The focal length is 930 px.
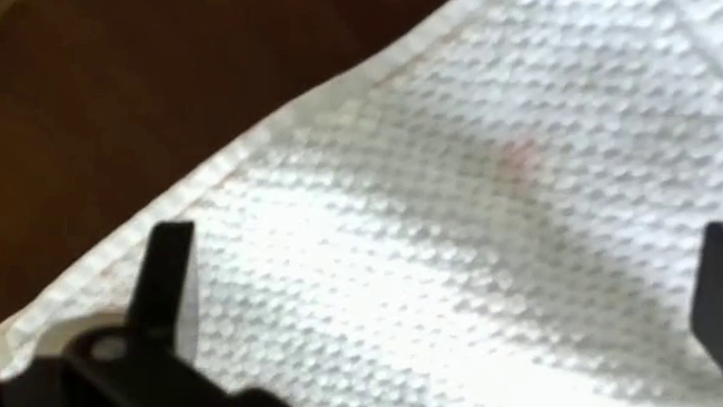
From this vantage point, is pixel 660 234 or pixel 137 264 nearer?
pixel 660 234

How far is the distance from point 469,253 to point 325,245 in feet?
0.109

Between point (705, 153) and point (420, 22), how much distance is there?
0.071 metres

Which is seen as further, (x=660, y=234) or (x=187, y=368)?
(x=660, y=234)

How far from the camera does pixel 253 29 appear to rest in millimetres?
233

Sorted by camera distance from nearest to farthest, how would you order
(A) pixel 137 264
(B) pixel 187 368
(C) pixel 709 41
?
(B) pixel 187 368, (C) pixel 709 41, (A) pixel 137 264

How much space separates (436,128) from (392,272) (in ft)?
0.114

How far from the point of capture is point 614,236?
210 mm

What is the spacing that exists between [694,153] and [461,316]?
0.060 m

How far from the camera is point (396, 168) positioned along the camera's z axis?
21.4 centimetres

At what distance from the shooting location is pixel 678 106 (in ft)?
0.659

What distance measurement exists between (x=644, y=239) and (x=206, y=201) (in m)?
0.100

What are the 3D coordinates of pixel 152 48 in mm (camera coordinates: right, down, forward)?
(-55, -41, 238)

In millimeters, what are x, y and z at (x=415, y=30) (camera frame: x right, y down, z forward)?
(12, -40, 215)

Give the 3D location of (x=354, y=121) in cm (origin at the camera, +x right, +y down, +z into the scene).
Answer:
(-0.2, -1.9, 21.5)

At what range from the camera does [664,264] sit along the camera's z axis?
0.686ft

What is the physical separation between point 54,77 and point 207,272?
69 millimetres

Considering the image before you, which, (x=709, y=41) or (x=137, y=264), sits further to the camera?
(x=137, y=264)

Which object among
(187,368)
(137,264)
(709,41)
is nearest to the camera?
(187,368)

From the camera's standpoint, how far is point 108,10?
0.238 meters

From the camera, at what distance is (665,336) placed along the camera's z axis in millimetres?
209

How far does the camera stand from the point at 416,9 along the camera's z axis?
0.227 m

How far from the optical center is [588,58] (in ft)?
0.673
